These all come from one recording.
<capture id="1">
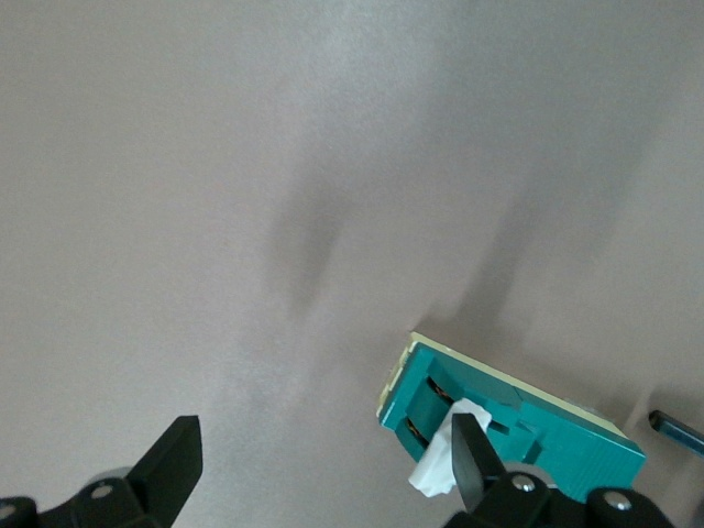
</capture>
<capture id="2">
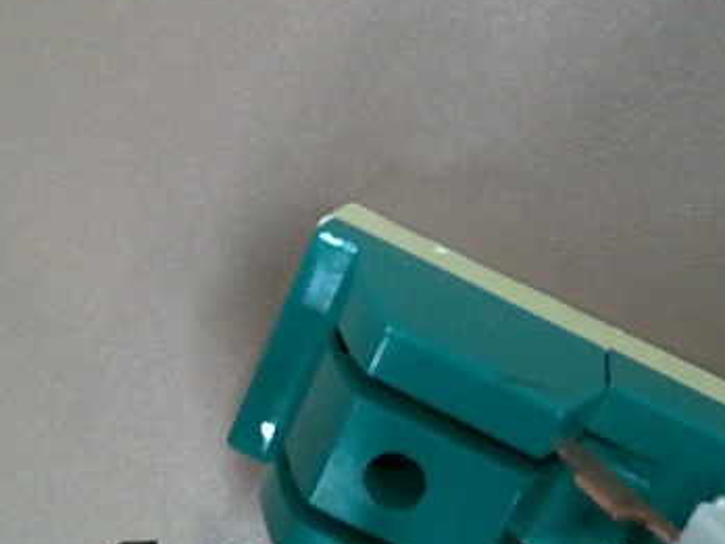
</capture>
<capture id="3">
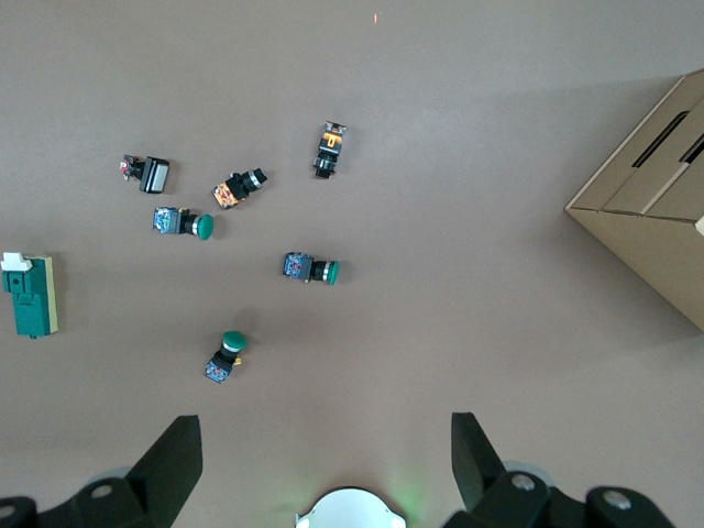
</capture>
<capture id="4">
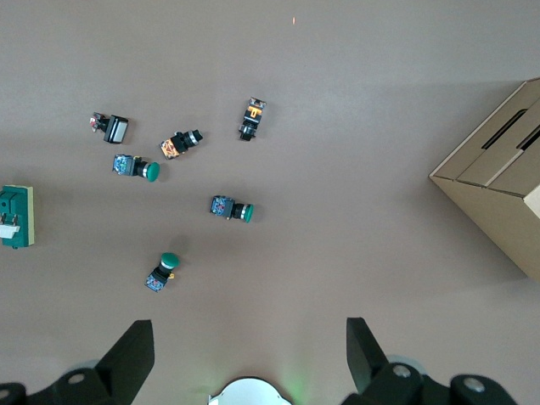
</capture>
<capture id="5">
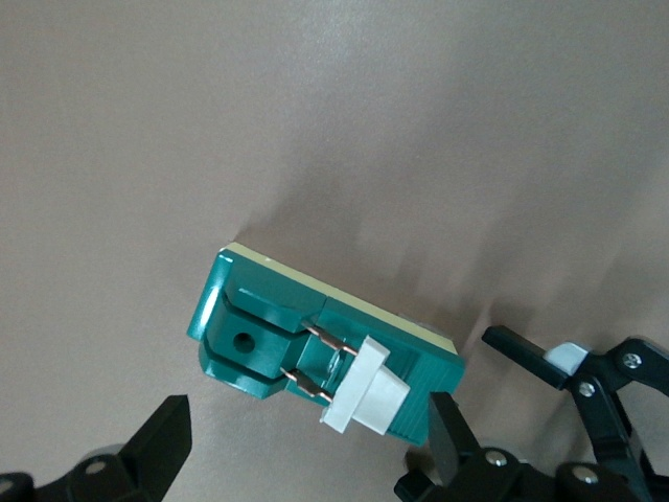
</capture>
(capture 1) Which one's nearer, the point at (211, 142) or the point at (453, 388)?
The point at (453, 388) is closer to the camera.

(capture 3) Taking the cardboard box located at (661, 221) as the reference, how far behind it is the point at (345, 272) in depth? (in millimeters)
My estimate is 223 mm.

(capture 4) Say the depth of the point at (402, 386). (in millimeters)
The depth is 96 mm.

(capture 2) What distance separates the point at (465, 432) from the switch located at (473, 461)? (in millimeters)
The distance is about 4 mm.

